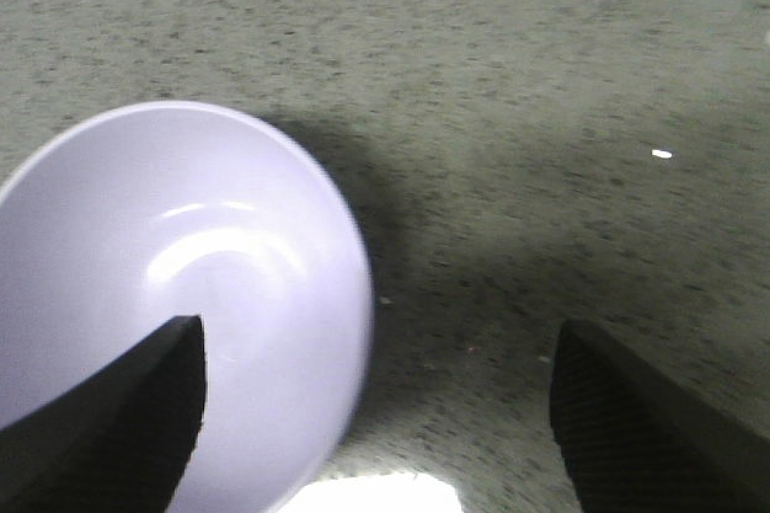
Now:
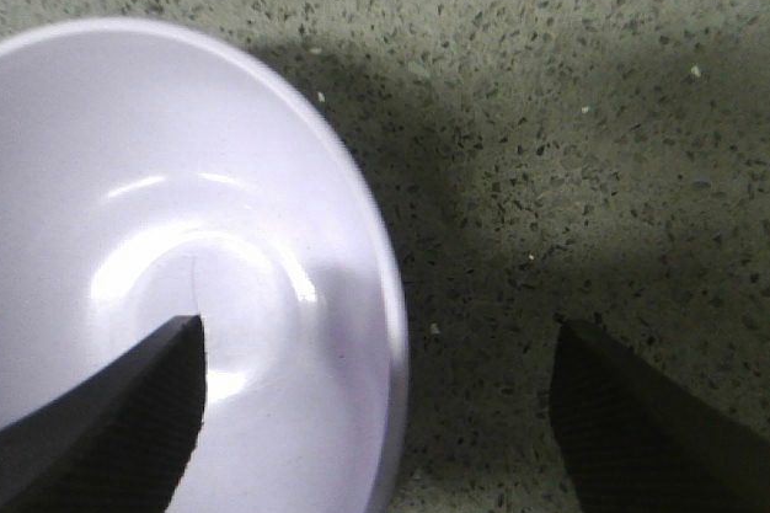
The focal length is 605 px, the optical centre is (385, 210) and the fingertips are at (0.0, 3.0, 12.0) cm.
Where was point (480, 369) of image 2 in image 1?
[419, 324]
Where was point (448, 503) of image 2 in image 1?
[403, 416]
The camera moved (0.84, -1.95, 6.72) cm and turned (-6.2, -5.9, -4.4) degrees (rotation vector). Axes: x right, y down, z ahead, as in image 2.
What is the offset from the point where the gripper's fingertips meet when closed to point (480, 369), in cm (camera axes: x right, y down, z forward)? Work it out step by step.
Match in image 1: (419, 324)
Lens distortion: small
With the camera's turn undone = (419, 324) rotated by (6.2, 5.9, 4.4) degrees = (475, 263)
Shift in y = 263 − 369 = -106 px
Pixels from centre = 263 − 210 = 53 px
Depth = (focal length × move down − pixels from centre × move ahead) / shift = (605 × (-1.95) − 53 × 6.72) / (-106) = (-1179.75 − 356.16) / (-106) = -1535.91 / (-106) = 14.5 cm
Right of the camera = (x − centre x) × depth / focal length = (480 − 385) × 14.5 / 605 = 2.3 cm
Down from the camera = (y − centre y) × depth / focal length = (369 − 210) × 14.5 / 605 = 3.8 cm
From the fingertips = (right, down, depth) − fingertips = (2.3, 3.8, 14.5) − (0.0, 3.0, 12.0) = (2.3, 0.8, 2.5) cm
If I closed now, would that point be between the fingertips? no
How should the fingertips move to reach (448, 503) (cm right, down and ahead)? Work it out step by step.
Match in image 1: (403, 416)
Lens distortion: small
With the camera's turn undone = (403, 416) rotated by (6.2, 5.9, 4.4) degrees = (451, 350)
Shift in y = 350 − 503 = -153 px
Pixels from centre = 350 − 210 = 140 px
Depth = (focal length × move down − pixels from centre × move ahead) / shift = (605 × (-1.95) − 140 × 6.72) / (-153) = (-1179.75 − 940.8) / (-153) = -2120.55 / (-153) = 13.9 cm
Right of the camera = (x − centre x) × depth / focal length = (448 − 385) × 13.9 / 605 = 1.4 cm
Down from the camera = (y − centre y) × depth / focal length = (503 − 210) × 13.9 / 605 = 6.7 cm
From the fingertips = (right, down, depth) − fingertips = (1.4, 6.7, 13.9) − (0.0, 3.0, 12.0) = (1.4, 3.7, 1.9) cm
If I closed now, would that point be between the fingertips? no
